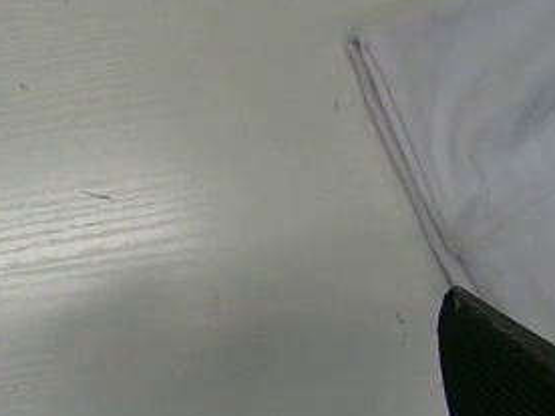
- How far does the camera sit from the surface at column 240, row 338? I need it in centimeters.
= 34.6
- Camera-to-surface at column 105, row 370 range? I need it in centimeters.
= 33.4
- Give me the range from the camera to the surface at column 200, row 394. I need it in centimeters.
= 34.1
- How long would a straight line from the surface at column 105, row 370 to the surface at column 395, row 171 be? I need it in centimeters.
= 15.7
